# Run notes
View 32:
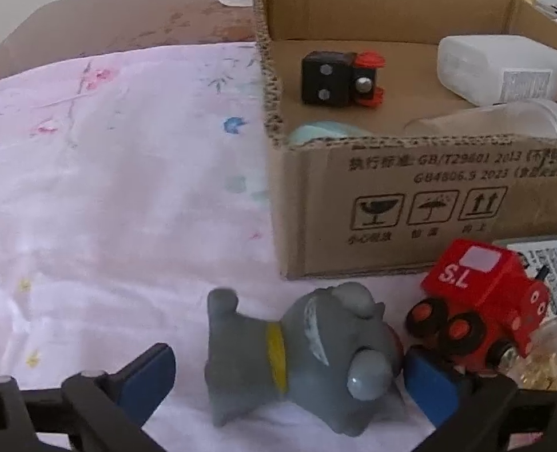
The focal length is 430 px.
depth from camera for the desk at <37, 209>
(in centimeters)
22
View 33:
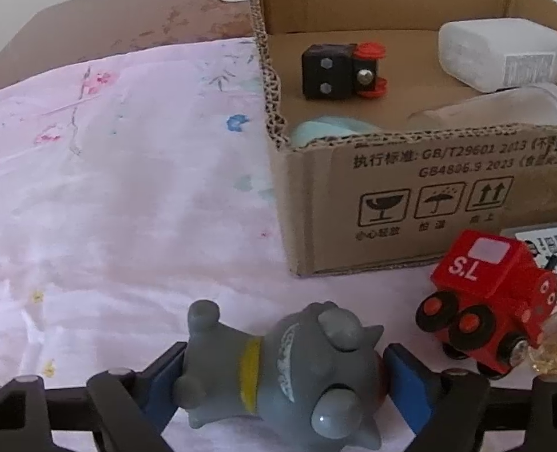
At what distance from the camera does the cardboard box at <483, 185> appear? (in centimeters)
16
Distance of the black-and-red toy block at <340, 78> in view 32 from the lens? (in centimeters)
24
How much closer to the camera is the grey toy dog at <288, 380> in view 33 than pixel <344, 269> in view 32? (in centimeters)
7
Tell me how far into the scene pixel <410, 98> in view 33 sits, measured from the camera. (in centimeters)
26
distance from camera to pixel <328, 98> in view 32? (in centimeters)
25
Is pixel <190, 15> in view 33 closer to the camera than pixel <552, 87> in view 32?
no
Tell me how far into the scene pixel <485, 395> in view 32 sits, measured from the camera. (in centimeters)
8
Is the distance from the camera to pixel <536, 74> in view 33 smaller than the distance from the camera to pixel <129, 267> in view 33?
no
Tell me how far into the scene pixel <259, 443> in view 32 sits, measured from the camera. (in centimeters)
14
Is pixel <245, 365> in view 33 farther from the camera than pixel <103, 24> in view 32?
no
